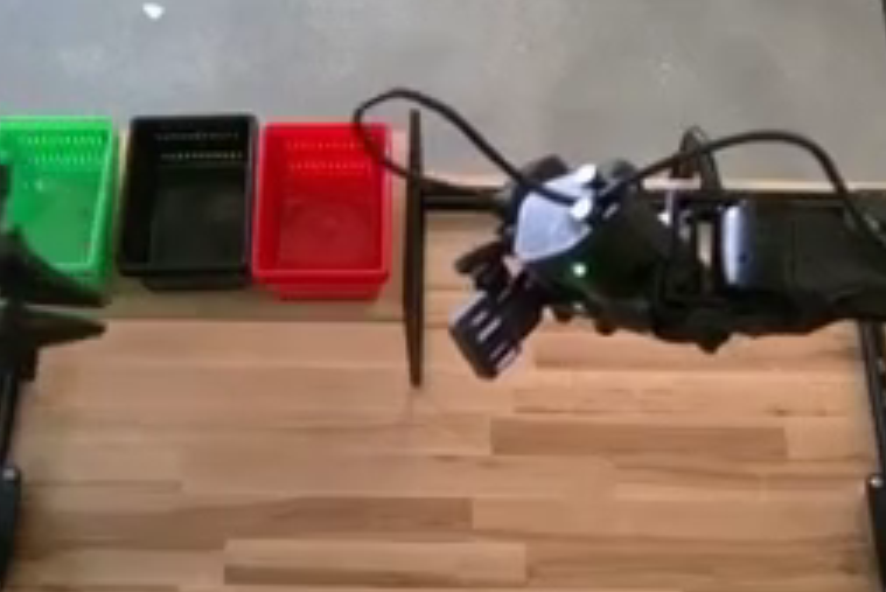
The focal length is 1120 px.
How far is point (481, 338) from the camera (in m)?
0.741
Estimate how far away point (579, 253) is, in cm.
63.3
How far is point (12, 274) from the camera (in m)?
0.752
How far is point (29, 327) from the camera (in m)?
0.725
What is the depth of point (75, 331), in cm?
75.4
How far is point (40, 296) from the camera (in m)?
0.770
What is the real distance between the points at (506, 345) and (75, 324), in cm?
29.1
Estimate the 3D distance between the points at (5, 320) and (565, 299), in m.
0.364
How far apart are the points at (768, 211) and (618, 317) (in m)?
0.116
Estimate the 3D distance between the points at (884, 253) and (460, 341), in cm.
26.8
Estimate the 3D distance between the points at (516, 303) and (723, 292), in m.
0.160
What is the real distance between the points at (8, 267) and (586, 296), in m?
0.384
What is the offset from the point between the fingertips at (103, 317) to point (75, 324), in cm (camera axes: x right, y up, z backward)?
-1.2, -0.6, 2.5
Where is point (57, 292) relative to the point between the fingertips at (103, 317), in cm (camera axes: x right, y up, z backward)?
-2.9, 1.6, 1.0
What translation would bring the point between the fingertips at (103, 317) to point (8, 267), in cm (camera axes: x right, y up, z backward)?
-5.4, 3.1, 3.1
